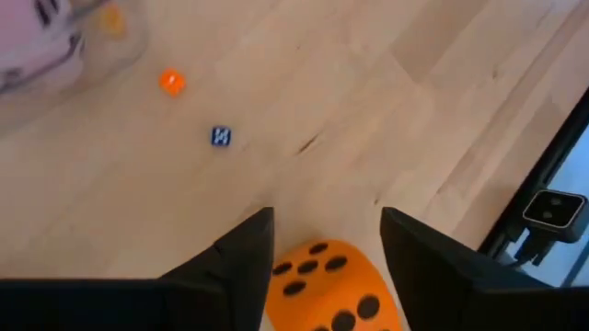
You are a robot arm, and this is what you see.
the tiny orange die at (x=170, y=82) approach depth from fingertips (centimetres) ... 14
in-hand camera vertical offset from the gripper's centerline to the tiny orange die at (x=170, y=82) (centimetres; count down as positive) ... -4
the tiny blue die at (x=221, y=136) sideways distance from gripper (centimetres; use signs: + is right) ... -7
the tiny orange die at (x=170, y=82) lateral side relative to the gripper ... left
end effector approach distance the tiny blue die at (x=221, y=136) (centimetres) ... 14
